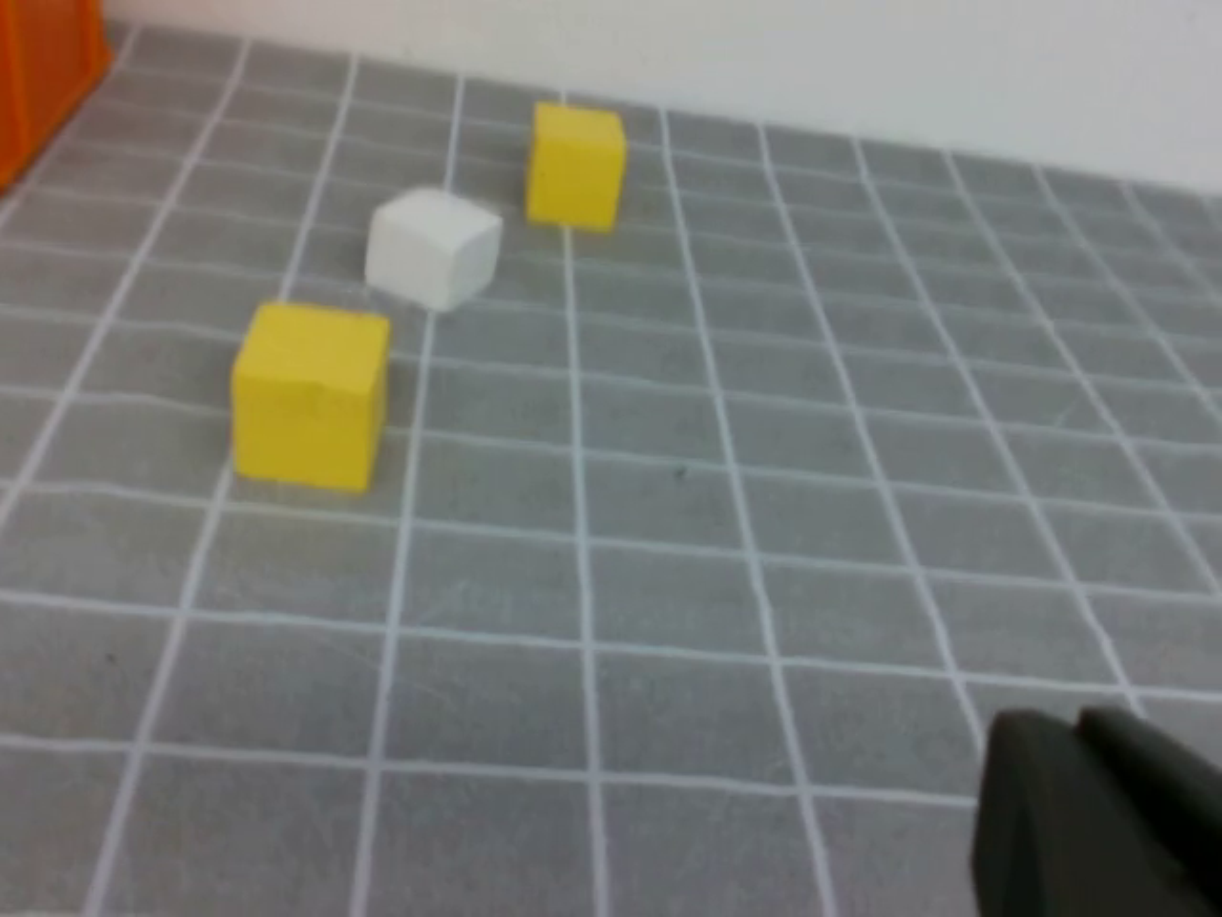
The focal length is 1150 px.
- true width of the yellow cube at pixel (312, 362): 3.9 centimeters
